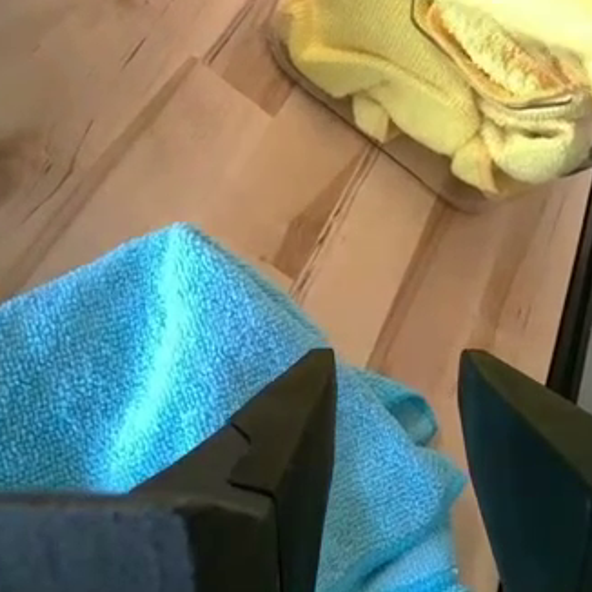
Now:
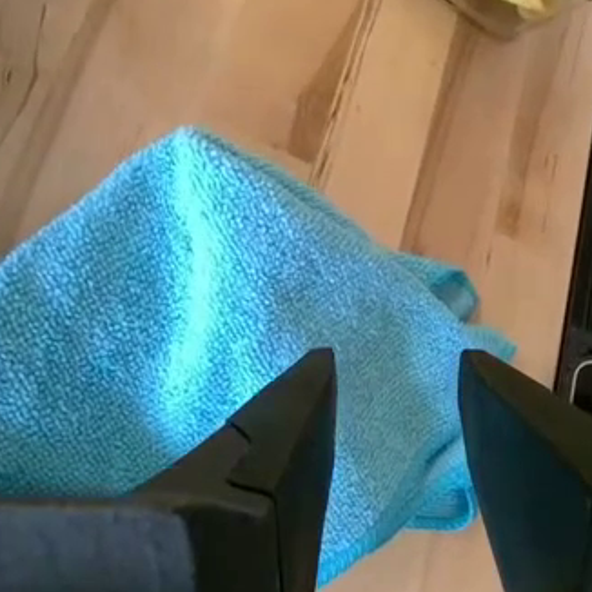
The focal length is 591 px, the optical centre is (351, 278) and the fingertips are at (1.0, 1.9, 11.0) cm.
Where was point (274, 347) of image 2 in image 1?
[220, 422]
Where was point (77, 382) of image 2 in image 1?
[33, 426]
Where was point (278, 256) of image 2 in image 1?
[238, 339]
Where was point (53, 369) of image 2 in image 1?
[14, 409]
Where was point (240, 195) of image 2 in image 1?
[214, 281]
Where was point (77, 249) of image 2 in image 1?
[63, 307]
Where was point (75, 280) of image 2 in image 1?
[55, 333]
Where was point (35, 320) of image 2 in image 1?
[10, 360]
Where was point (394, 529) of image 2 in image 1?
out of view
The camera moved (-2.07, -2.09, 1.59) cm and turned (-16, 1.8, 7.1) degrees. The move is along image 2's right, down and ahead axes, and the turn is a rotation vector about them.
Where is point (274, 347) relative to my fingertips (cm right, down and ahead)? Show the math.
Same point in image 1: (220, 422)
Lens distortion: small
Without the rotation = (220, 422) rotated by (16, -1.8, -7.1) degrees = (213, 271)
Disparity in y = 271 - 347 = -76 px
Pixels from centre = 271 - 278 = -7 px
Depth = (focal length * move down - pixels from centre * move ahead) / disparity = (591 * (-2.09) - (-7) * 1.59) / (-76) = (-1235.19 - (-11.13)) / (-76) = -1224.06 / (-76) = 16.1 cm
Right of the camera = (x - centre x) * depth / focal length = (274 - 351) * 16.1 / 591 = -2.1 cm
Down from the camera = (y - centre y) * depth / focal length = (347 - 278) * 16.1 / 591 = 1.9 cm
From the fingertips = (right, down, depth) - fingertips = (-2.1, 1.9, 16.1) - (1.0, 1.9, 11.0) = (-3.1, 0.0, 5.1) cm
Between the fingers? no
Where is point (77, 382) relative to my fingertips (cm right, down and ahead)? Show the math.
Same point in image 1: (33, 426)
Lens distortion: small
Without the rotation = (33, 426) rotated by (16, -1.8, -7.1) degrees = (32, 298)
Disparity in y = 298 - 382 = -84 px
Pixels from centre = 298 - 278 = 20 px
Depth = (focal length * move down - pixels from centre * move ahead) / disparity = (591 * (-2.09) - 20 * 1.59) / (-84) = (-1235.19 - 31.8) / (-84) = -1266.99 / (-84) = 15.1 cm
Right of the camera = (x - centre x) * depth / focal length = (77 - 351) * 15.1 / 591 = -7.0 cm
Down from the camera = (y - centre y) * depth / focal length = (382 - 278) * 15.1 / 591 = 2.7 cm
From the fingertips = (right, down, depth) - fingertips = (-7.0, 2.7, 15.1) - (1.0, 1.9, 11.0) = (-8.0, 0.8, 4.1) cm
Between the fingers? no
